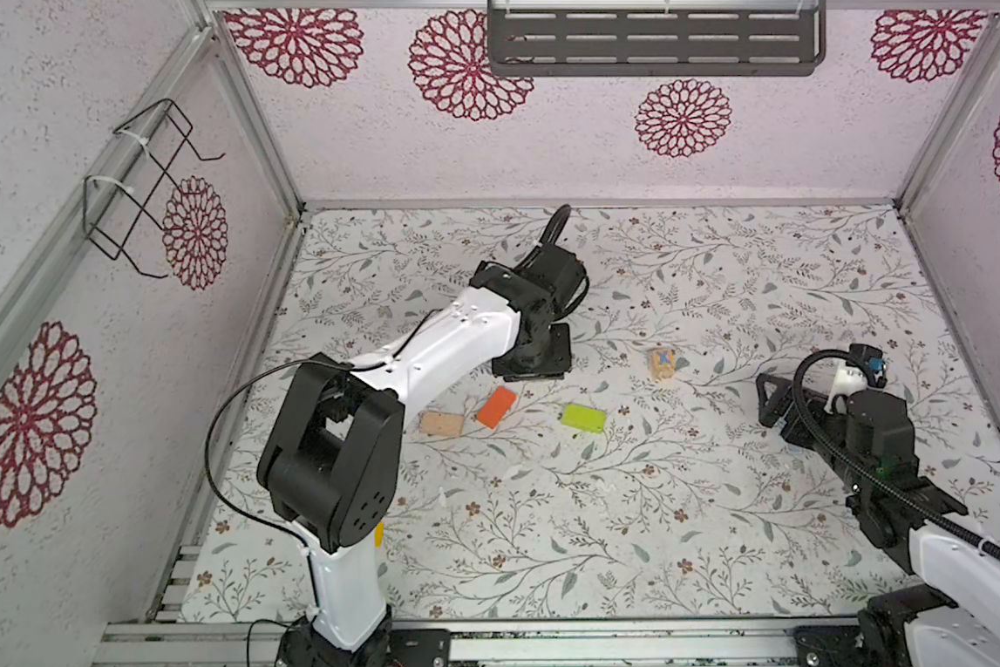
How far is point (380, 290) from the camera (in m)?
1.11
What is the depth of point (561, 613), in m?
0.80
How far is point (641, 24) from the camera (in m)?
0.99
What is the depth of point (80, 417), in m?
0.75
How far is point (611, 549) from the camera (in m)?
0.84
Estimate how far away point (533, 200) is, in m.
1.27
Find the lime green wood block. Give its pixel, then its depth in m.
(581, 417), 0.961 m
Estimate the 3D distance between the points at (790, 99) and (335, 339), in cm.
86.3
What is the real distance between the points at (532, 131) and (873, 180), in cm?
66.0
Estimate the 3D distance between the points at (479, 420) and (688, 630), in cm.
38.8
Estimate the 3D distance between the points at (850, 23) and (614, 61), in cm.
38.2
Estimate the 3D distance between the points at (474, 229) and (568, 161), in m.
0.22
